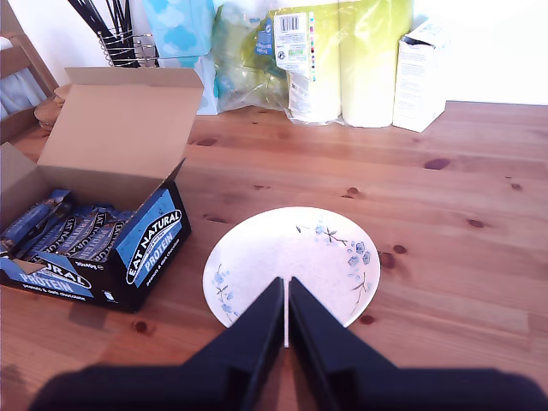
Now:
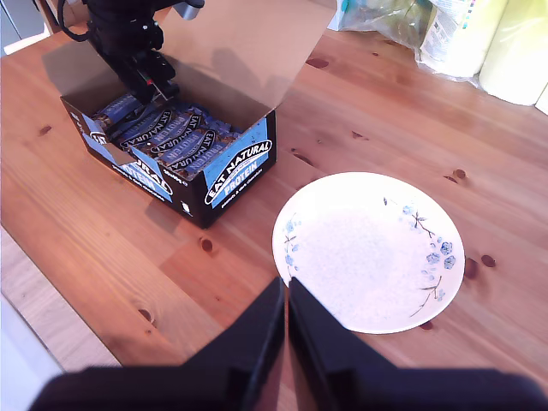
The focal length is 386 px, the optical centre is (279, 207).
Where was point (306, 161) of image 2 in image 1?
[220, 221]
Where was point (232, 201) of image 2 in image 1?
[157, 277]
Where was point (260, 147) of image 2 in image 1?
[170, 218]
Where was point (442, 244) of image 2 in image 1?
[356, 246]
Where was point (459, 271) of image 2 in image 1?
[376, 262]
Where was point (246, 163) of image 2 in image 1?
[160, 236]
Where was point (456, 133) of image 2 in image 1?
[339, 161]
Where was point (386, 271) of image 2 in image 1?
[318, 286]
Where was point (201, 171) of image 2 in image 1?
[114, 250]
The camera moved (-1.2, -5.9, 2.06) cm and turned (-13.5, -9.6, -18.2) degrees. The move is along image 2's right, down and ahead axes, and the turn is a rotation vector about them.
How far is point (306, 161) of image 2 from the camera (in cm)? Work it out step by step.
Match in image 1: (220, 221)
Lens distortion: small
Without the rotation = (220, 221) rotated by (13.5, 9.6, 18.2) degrees = (297, 121)
Shift in y = 121 - 161 = -40 px
Pixels from centre = 121 - 207 = -86 px
Depth = (focal length * move down - pixels from centre * move ahead) / shift = (386 * (-5.9) - (-86) * 2.06) / (-40) = (-2277.4 - (-177.16)) / (-40) = -2100.24 / (-40) = 52.5 cm
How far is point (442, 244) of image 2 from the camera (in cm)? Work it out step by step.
Match in image 1: (356, 246)
Lens distortion: small
Without the rotation = (356, 246) rotated by (13.5, 9.6, 18.2) degrees = (423, 189)
Shift in y = 189 - 244 = -55 px
Pixels from centre = 189 - 207 = -18 px
Depth = (focal length * move down - pixels from centre * move ahead) / shift = (386 * (-5.9) - (-18) * 2.06) / (-55) = (-2277.4 - (-37.08)) / (-55) = -2240.32 / (-55) = 40.7 cm
